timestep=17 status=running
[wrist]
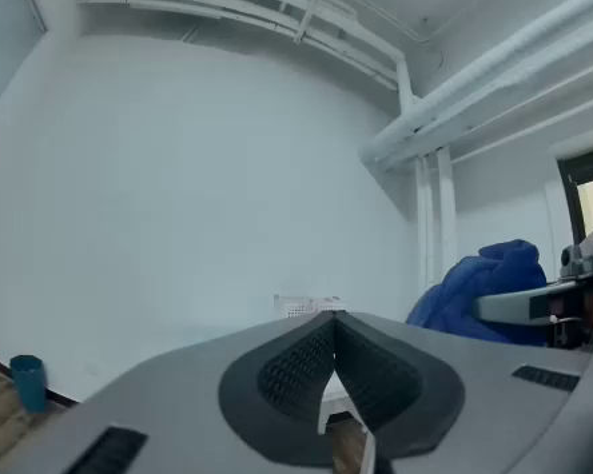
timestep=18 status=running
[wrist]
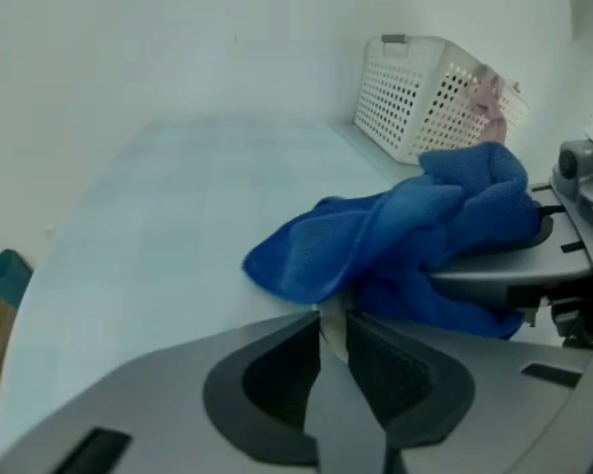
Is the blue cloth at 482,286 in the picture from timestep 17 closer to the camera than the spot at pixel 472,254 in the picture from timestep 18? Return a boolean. False
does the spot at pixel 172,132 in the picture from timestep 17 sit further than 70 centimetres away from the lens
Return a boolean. True
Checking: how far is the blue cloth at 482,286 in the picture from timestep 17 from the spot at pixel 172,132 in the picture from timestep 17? 143.2 centimetres.
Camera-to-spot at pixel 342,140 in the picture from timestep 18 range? 37.0 centimetres.
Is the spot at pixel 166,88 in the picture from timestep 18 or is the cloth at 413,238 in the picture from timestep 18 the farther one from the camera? The spot at pixel 166,88 in the picture from timestep 18.
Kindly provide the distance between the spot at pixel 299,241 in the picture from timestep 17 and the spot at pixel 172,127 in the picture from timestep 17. 102.7 centimetres.
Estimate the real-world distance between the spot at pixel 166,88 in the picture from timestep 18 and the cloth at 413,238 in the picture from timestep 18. 53.1 centimetres.
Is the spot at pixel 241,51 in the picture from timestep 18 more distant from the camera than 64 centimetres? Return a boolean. False
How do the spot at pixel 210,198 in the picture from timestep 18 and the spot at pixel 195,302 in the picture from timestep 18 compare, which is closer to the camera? The spot at pixel 195,302 in the picture from timestep 18.
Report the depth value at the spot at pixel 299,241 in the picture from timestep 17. 123.1 centimetres.
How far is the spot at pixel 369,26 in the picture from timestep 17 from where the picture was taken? 103.8 centimetres.
